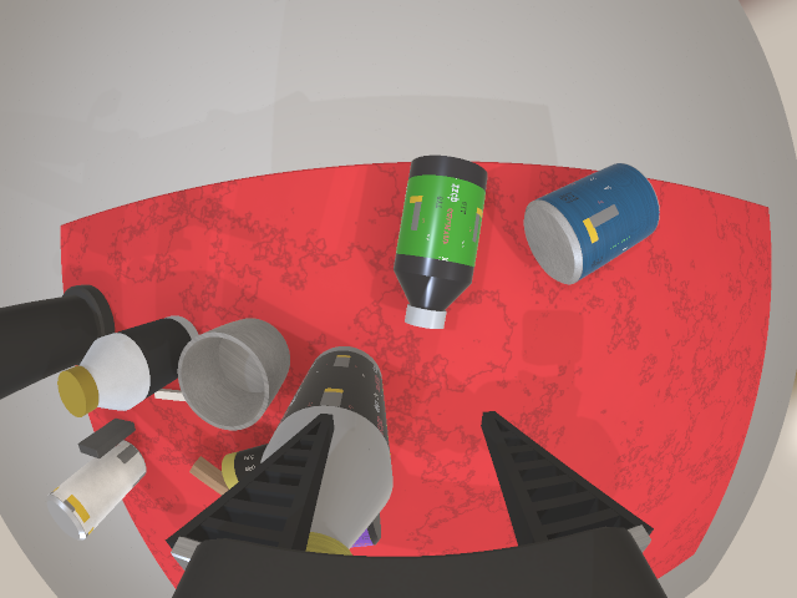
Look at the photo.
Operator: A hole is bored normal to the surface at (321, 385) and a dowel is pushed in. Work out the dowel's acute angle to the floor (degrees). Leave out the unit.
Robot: 0
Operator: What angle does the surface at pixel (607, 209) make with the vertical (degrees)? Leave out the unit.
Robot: 75
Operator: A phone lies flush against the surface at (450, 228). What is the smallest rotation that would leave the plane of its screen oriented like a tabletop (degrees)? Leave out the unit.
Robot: 2
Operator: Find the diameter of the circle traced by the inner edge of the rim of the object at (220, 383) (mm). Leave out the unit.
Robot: 66
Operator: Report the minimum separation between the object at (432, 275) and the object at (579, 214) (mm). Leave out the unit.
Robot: 39
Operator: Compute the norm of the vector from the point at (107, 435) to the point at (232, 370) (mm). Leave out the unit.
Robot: 173
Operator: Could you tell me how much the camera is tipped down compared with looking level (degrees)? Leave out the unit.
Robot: 82
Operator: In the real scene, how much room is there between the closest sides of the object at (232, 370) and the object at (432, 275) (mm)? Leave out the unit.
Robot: 100
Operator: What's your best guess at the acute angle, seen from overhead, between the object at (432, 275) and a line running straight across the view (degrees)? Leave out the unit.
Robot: 81
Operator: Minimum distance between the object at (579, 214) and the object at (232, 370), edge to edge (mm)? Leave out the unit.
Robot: 226
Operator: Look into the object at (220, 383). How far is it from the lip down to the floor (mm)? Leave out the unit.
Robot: 64
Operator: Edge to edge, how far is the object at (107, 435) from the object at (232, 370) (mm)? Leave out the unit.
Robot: 148
